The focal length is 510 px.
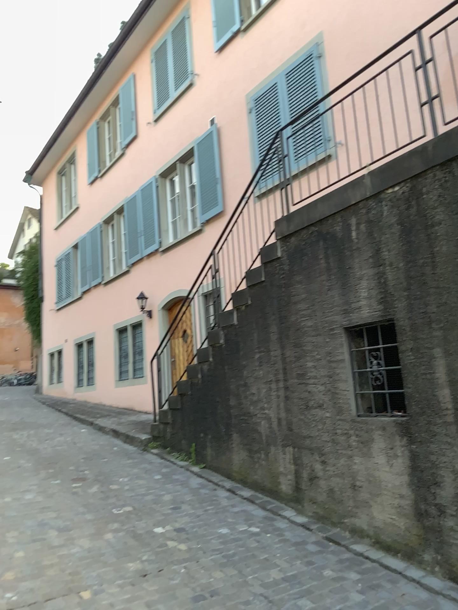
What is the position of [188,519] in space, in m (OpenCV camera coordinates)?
(-0.36, 1.85, 4.36)

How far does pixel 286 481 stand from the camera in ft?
15.6

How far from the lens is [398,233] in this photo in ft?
12.4

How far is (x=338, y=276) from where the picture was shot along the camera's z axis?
4.28 meters

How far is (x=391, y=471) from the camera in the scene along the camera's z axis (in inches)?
147

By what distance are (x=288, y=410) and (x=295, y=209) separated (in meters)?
1.88

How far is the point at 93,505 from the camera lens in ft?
15.5

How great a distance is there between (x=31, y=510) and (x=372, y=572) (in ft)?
9.73

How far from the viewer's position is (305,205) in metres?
4.70

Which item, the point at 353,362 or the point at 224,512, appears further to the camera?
the point at 224,512

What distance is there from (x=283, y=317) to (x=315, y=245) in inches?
30.2

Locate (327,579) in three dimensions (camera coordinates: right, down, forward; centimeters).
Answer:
(64, 182, 335)

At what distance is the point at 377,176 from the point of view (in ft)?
13.0

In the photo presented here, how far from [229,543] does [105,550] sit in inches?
36.2

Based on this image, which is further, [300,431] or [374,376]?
[300,431]

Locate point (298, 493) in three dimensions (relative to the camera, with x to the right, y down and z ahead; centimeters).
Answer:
(62, 173, 462)

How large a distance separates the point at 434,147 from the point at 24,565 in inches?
157

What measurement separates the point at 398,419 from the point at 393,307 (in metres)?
0.82

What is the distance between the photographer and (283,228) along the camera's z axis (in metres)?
4.88

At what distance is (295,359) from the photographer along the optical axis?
4.72 m
